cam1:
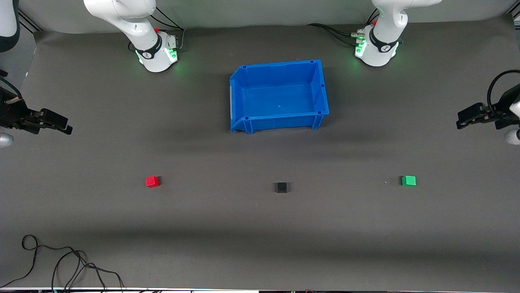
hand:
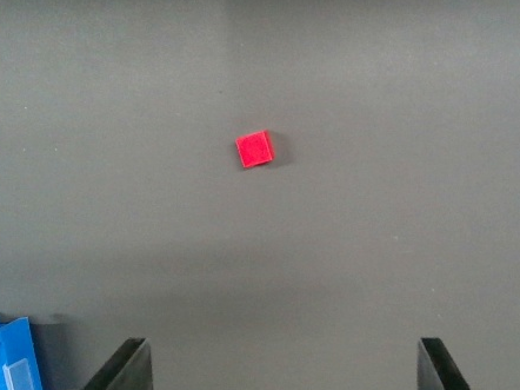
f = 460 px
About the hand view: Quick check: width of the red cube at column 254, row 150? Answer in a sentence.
The red cube at column 254, row 150 is roughly 4.6 cm across.
